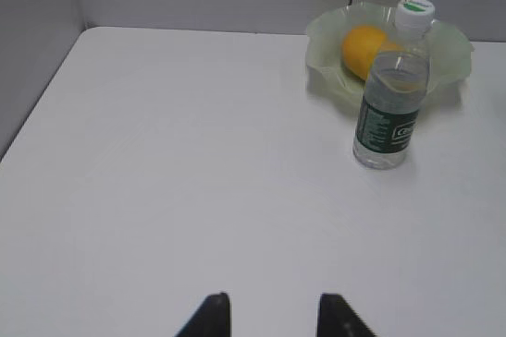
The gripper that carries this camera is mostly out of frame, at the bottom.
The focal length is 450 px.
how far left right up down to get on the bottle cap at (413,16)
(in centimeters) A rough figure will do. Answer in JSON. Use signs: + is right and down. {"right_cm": 12, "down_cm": -8}
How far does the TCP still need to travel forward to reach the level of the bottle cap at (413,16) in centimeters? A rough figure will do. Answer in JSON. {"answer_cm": 32}
